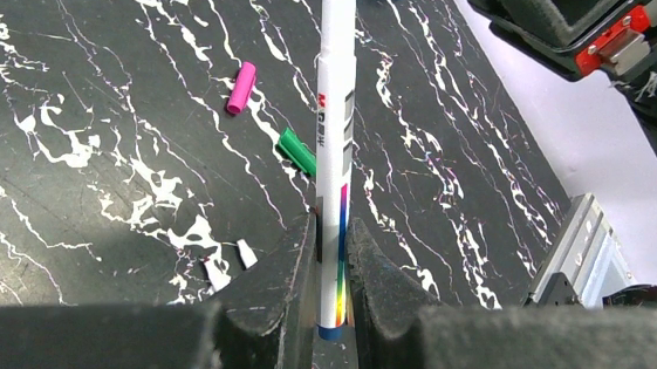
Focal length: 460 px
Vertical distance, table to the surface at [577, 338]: 25.6 centimeters.
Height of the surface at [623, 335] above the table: 25.8 centimeters.
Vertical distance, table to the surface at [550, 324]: 25.5 centimeters.
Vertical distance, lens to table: 27.4 centimeters.
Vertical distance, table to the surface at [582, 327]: 25.6 centimeters.
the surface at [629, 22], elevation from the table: 24.9 centimeters.
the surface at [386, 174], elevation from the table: 0.0 centimeters.
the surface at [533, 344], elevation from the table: 25.4 centimeters.
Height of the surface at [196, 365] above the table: 23.8 centimeters.
